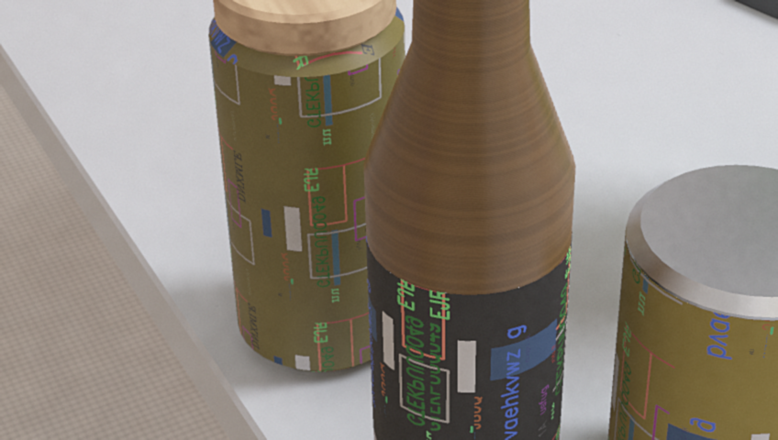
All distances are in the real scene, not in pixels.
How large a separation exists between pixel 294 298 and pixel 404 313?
114 millimetres

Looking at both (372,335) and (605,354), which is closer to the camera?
(372,335)

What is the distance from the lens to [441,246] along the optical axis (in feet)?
1.383

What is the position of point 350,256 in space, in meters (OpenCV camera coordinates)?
(-0.013, 0.013, 0.541)

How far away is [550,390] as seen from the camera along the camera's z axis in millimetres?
467

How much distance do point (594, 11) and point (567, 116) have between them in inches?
4.04

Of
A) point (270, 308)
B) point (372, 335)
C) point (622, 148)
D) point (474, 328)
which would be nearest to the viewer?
point (474, 328)

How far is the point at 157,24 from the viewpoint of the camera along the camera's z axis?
795 mm

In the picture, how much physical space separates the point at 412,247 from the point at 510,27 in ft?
0.222

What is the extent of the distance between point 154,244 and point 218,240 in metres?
0.027

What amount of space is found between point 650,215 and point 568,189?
0.156 ft

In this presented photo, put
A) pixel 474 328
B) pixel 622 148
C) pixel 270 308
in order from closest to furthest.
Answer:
1. pixel 474 328
2. pixel 270 308
3. pixel 622 148

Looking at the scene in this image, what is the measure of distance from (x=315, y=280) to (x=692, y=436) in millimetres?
147

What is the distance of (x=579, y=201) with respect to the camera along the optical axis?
2.172 ft

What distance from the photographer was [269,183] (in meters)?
0.524

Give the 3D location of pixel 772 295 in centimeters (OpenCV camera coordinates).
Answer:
(10.7, 2.1, 43.5)

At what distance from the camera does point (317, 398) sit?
1.857ft

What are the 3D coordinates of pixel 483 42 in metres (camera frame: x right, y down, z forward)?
(0.024, -0.046, 0.399)

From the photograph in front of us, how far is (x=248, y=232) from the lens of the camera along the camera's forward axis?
21.41 inches

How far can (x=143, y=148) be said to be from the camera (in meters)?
0.703

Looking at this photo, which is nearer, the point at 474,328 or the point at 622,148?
the point at 474,328

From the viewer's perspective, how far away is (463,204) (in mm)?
415

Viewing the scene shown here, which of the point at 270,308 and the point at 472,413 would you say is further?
the point at 270,308
